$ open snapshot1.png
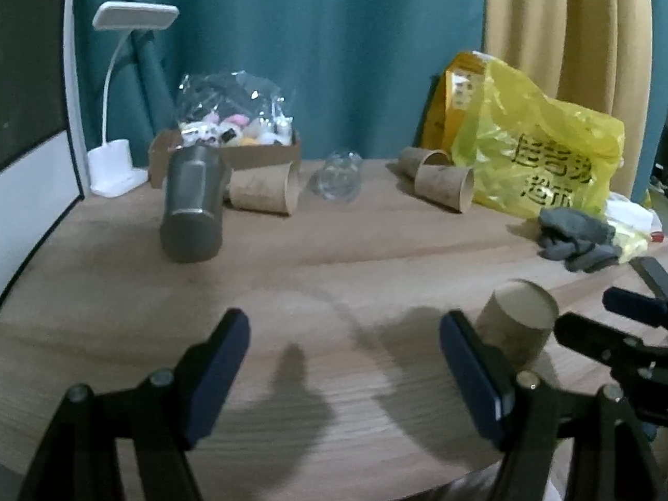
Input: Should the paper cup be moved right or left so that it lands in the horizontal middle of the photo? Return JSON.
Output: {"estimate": "left"}
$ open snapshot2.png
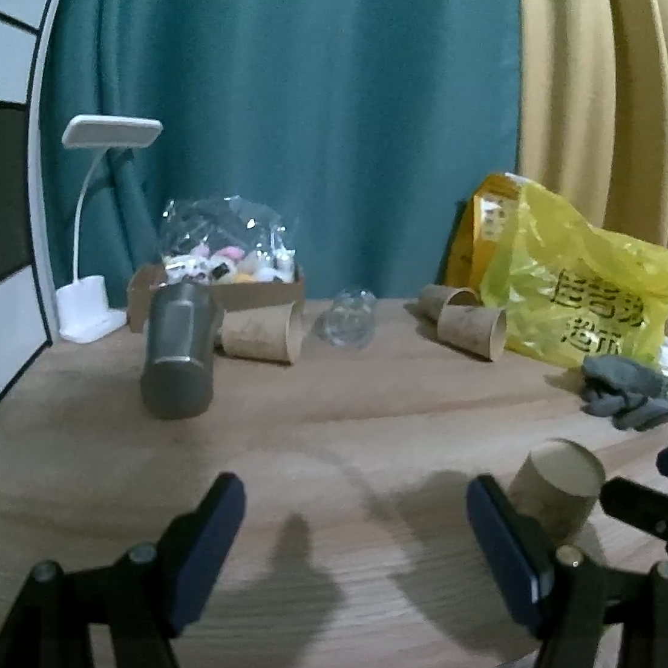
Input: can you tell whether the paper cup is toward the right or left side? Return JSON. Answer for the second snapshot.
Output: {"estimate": "right"}
